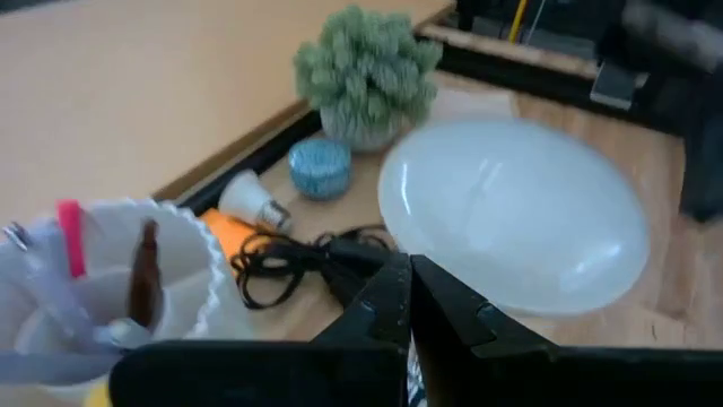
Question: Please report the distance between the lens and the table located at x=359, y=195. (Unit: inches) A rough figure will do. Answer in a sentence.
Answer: It's 15 inches away.

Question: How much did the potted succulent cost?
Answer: I can't tell its price from the photo.

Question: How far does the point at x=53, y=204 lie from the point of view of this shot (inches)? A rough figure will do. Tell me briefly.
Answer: Approximately 14 inches.

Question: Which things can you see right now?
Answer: I can see a succulent in a pot, a small blue container, a light bulb, something orange, a black cable, a shiny white oval object and a white container with items in it.

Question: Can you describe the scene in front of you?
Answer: I'm looking at a wooden surface with a potted succulent, a small blue container, a light bulb and a tangled black cable on it. A shiny white oval object lies to the right, and a white container with a scalloped rim holds several items on the left. My black gripper is at the bottom of the view, and the picture is somewhat blurry.

